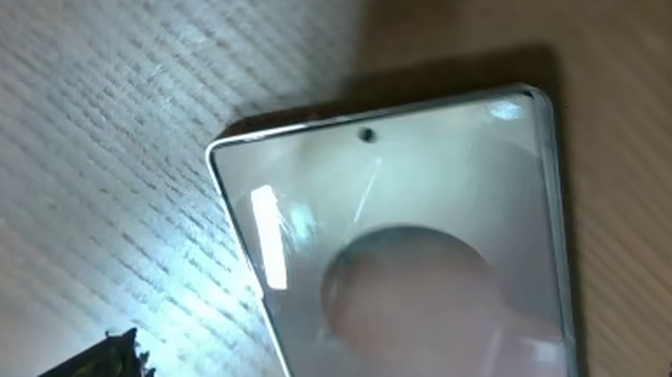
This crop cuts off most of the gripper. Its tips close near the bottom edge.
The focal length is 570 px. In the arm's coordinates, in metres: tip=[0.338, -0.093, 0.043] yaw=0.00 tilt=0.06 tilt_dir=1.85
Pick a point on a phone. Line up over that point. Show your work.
Phone: pixel (395, 206)
Going straight down, the gripper lands at: (396, 237)
Gap right in the image ≈ 0.000 m
Gap up in the image ≈ 0.009 m
Image right, in the arm's axes = (cos(yaw), sin(yaw)) = (cos(0.00), sin(0.00)) = (1.000, 0.000)
Image up, in the arm's axes = (-sin(yaw), cos(yaw)) = (0.000, 1.000)
Move = gap right · image right + gap up · image up = 0.000 · (1.000, 0.000) + 0.009 · (0.000, 1.000) = (0.000, 0.009) m
Target = tip + move = (0.338, -0.093) + (0.000, 0.009) = (0.338, -0.084) m
Distance to move = √(0.000² + 0.009²) = 0.009 m
Lined up to begin with (within 0.02 m)? 0.009 < 0.02, so yes
